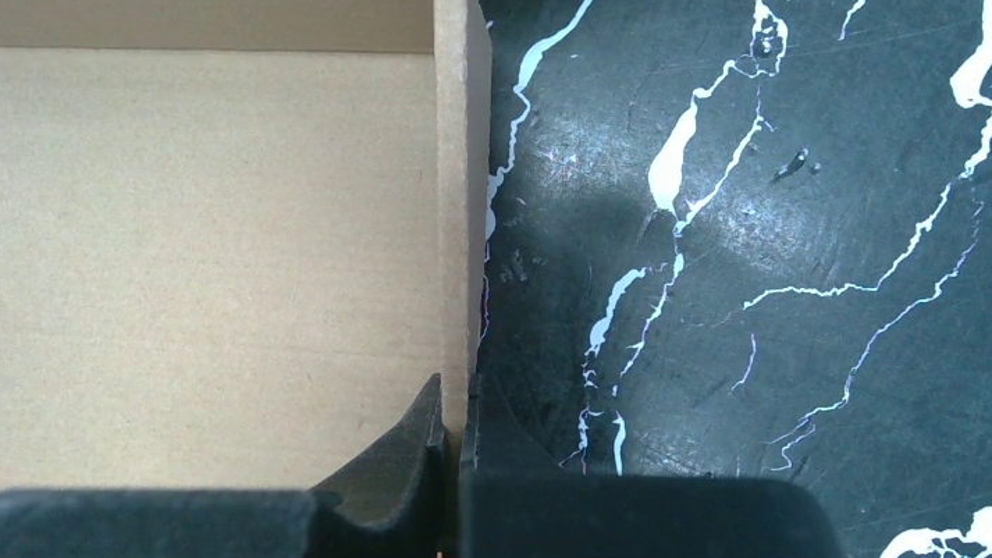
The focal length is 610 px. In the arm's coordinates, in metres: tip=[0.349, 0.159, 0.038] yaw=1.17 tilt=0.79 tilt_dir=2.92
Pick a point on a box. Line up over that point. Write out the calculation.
Box: at (195, 142)
Spot straight below the gripper: (476, 373)
Gap right in the image ≈ -0.077 m
Gap up in the image ≈ 0.064 m
Image right, in the arm's axes = (cos(yaw), sin(yaw)) = (cos(1.17), sin(1.17)) = (0.390, 0.921)
Image up, in the arm's axes = (-sin(yaw), cos(yaw)) = (-0.921, 0.390)
Move = gap right × image right + gap up × image up = -0.077 × (0.390, 0.921) + 0.064 × (-0.921, 0.390) = (-0.089, -0.046) m
Goal = tip + move = (0.349, 0.159) + (-0.089, -0.046) = (0.260, 0.113) m
Distance to move = √((-0.089)² + (-0.046)²) = 0.100 m
Lined up before the move (within 0.02 m)? 0.100 ≥ 0.02, so no
